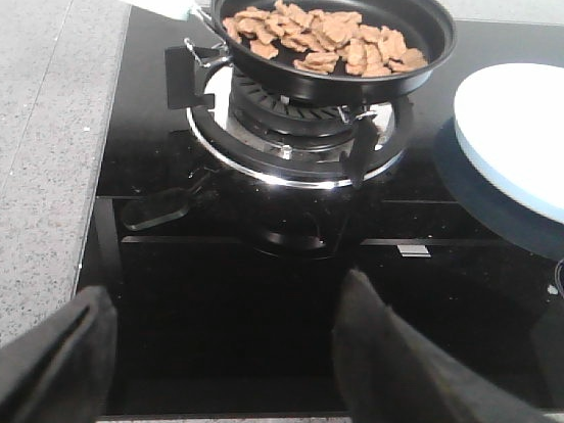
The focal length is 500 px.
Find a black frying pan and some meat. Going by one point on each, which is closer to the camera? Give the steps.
Black frying pan: pixel (408, 10), depth ≈ 37.7 cm
Meat: pixel (331, 36), depth ≈ 33.8 cm
Depths: 33.8 < 37.7
Closer to the camera: meat
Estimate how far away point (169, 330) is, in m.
0.27
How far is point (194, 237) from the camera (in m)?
0.32
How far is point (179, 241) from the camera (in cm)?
31.4
